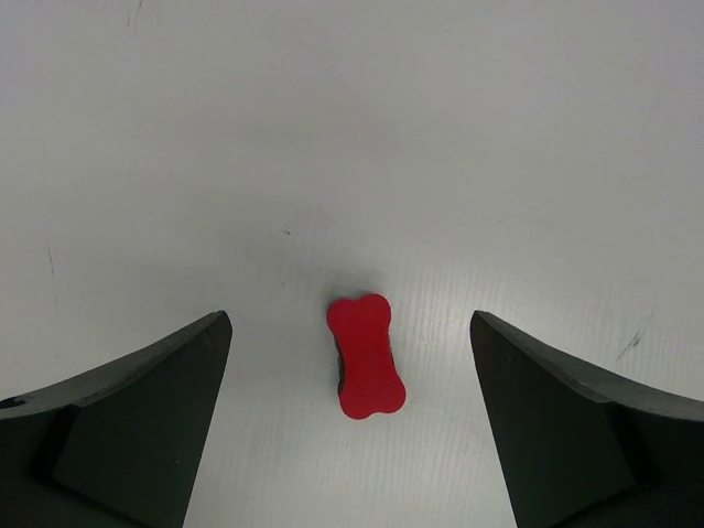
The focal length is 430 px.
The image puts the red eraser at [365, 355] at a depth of 10.2 inches.
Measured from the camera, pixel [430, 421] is 10.7 inches away.
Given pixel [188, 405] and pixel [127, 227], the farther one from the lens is pixel [127, 227].
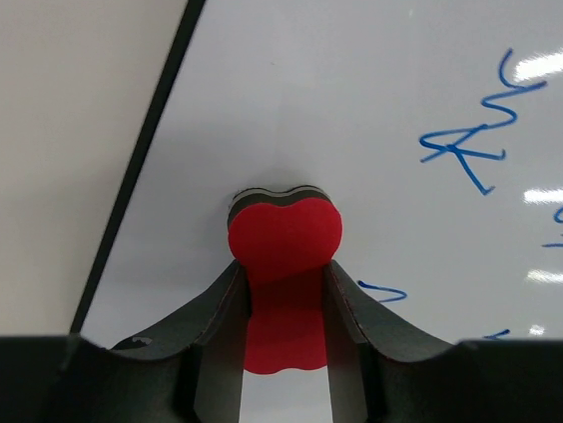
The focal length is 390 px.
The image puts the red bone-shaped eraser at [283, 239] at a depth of 5.0 inches.
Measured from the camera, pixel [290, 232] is 5.0 inches away.
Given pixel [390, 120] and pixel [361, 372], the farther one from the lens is pixel [390, 120].
